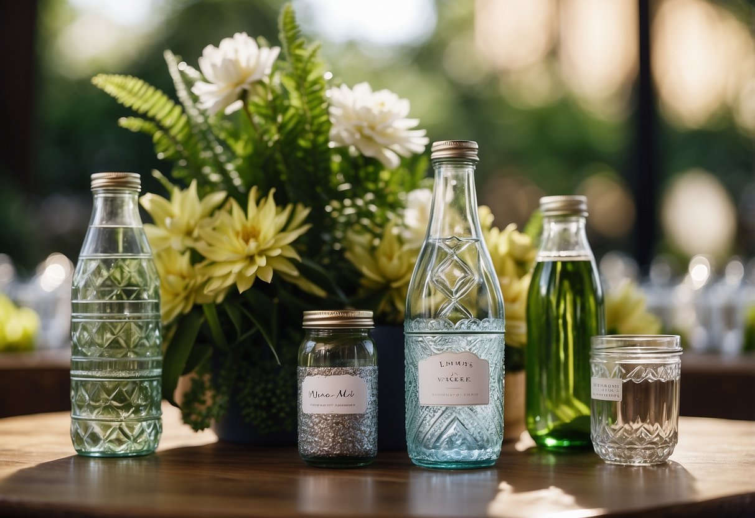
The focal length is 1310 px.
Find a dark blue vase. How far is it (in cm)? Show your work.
Pixel: (389, 387)
Opposite edges: (388, 325), (391, 449)
Span in the image = √((391 − 388)² + (449 − 325)²) = 124 px
True span ≈ 11.5 cm
Depth = focal length × true span / span in the image = 1310 × 11.5 / 124 = 121.5 cm
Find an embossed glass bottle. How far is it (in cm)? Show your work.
Pixel: (454, 329)
Opposite edges: (454, 141), (454, 467)
Span in the image = 467 − 141 = 326 px
True span ≈ 27.9 cm
Depth = focal length × true span / span in the image = 1310 × 27.9 / 326 = 112.1 cm
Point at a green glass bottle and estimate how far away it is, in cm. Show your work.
Pixel: (562, 327)
Opposite edges: (557, 447), (566, 196)
Span in the image = √((566 − 557)² + (447 − 196)²) = 251 px
True span ≈ 23.5 cm
Depth = focal length × true span / span in the image = 1310 × 23.5 / 251 = 122.6 cm
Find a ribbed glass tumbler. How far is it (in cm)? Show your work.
Pixel: (635, 396)
Opposite edges: (633, 464), (637, 334)
Span in the image = √((637 − 633)² + (464 − 334)²) = 130 px
True span ≈ 11.2 cm
Depth = focal length × true span / span in the image = 1310 × 11.2 / 130 = 112.9 cm
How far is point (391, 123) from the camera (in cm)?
125.4
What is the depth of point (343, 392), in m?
1.104
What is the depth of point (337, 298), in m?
1.248
